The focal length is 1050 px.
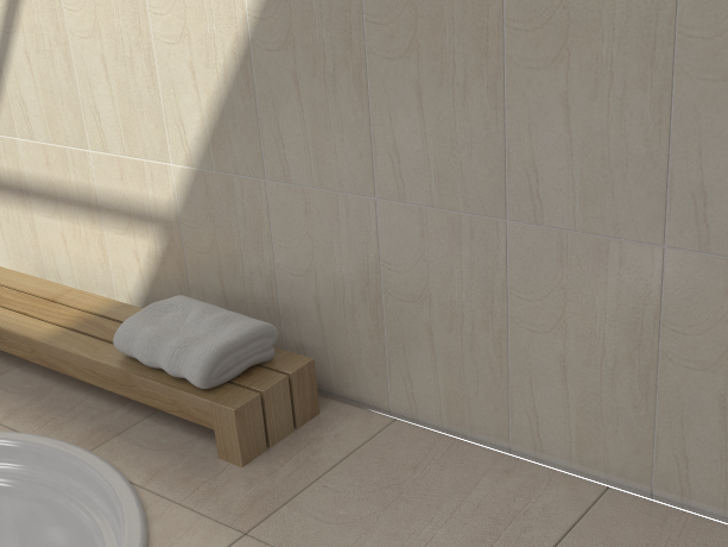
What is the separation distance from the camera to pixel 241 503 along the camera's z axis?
2.06 meters

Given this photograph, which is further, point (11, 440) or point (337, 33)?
point (11, 440)

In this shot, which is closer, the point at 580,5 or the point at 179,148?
the point at 580,5

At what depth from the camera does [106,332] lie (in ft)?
8.26

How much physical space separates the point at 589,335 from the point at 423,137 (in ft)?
1.60

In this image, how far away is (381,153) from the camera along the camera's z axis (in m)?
2.11

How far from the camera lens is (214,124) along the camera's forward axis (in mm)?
2367

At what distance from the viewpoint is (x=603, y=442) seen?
2.03 m

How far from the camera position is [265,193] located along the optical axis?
2.35m

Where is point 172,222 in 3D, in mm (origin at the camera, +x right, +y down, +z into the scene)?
(-471, -124, 2577)

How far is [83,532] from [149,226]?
2.68 ft

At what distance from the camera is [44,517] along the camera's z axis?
89.4 inches

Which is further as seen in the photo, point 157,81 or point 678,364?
point 157,81

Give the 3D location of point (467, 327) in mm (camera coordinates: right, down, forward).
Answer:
(207, 109, 2130)

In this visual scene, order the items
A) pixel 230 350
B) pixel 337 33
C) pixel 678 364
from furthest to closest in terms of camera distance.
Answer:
pixel 230 350
pixel 337 33
pixel 678 364

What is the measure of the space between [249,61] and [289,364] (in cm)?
65

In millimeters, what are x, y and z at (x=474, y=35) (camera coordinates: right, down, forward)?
(194, -419, 1887)

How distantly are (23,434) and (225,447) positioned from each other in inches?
19.4

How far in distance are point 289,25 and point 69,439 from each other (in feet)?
3.37

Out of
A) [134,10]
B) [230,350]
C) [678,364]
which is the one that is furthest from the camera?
[134,10]

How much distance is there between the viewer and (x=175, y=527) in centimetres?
200

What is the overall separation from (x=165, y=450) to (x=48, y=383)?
50 cm

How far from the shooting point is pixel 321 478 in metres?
2.12
